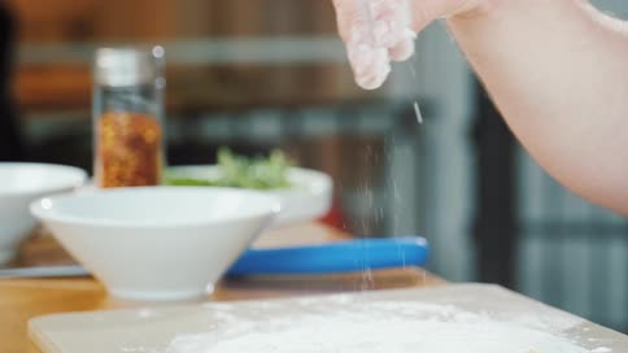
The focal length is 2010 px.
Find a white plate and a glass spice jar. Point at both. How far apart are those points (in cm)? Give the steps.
White plate: pixel (292, 199), depth: about 154.3 cm
Glass spice jar: pixel (129, 117), depth: about 149.8 cm
Offset in the image plane: about 13.5 cm
Depth offset = 154.3 - 149.8 = 4.5 cm
Total distance = sqrt(offset in the image plane^2 + depth offset^2) = sqrt(13.5^2 + 4.5^2) = 14.2 cm
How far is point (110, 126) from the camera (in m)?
1.49
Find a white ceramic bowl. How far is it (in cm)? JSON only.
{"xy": [158, 236], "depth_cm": 126.7}
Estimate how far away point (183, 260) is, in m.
1.28
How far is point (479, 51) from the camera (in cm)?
125.1
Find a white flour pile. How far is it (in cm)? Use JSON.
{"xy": [356, 345], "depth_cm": 114.0}
